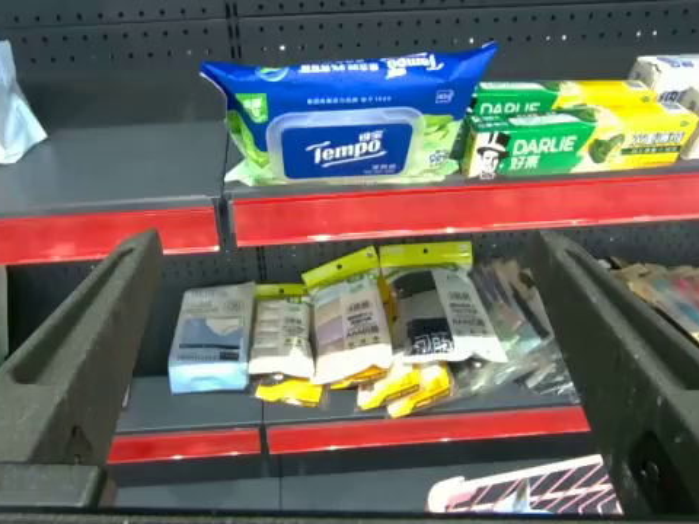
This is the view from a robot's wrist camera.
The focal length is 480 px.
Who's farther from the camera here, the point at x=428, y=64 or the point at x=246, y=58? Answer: The point at x=246, y=58.
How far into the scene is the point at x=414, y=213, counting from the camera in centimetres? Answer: Roughly 41.4 cm.
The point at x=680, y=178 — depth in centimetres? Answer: Roughly 43.8 cm.
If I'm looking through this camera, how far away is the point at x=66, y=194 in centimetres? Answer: Roughly 39.9 cm.
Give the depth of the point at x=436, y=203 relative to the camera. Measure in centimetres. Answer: Roughly 41.3 cm.
